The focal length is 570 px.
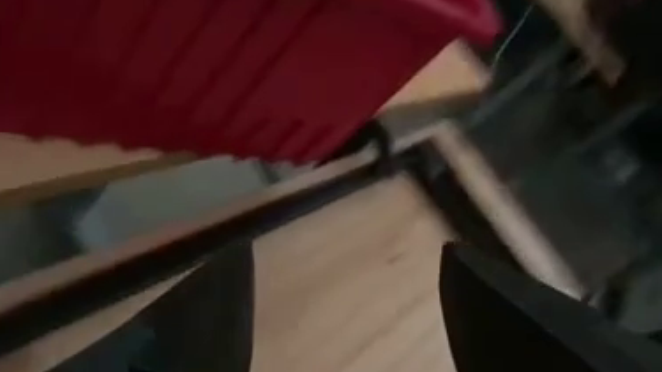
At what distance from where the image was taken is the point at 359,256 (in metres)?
0.557

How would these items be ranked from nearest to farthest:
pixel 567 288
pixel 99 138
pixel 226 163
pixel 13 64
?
pixel 13 64 → pixel 99 138 → pixel 226 163 → pixel 567 288

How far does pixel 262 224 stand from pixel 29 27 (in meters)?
0.258

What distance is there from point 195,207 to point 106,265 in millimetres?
90

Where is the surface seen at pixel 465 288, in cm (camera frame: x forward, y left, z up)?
(9.3, -2.1, -1.6)

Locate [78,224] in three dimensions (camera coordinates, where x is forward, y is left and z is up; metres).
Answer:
(0.376, 0.170, -0.026)

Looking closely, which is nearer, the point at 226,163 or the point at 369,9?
the point at 369,9

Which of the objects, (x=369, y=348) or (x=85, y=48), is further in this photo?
(x=369, y=348)

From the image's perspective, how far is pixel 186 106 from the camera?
1.258 ft

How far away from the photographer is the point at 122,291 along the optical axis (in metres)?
0.379

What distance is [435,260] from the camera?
2.080ft

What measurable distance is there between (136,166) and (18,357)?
0.492 feet

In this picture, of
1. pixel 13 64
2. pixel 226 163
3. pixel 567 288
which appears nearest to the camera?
pixel 13 64

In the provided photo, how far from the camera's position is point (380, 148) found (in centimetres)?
66.4

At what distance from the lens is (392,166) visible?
2.215ft

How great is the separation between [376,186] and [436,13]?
0.296m

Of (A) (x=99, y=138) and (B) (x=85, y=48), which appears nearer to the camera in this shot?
(B) (x=85, y=48)

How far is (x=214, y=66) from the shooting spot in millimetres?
355

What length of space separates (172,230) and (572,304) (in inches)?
14.73

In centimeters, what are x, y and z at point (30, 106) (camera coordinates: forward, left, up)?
(33.5, 18.2, 4.8)

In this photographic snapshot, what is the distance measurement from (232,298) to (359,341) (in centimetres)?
43.1

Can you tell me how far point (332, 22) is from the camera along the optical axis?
352mm

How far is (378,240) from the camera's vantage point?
590mm
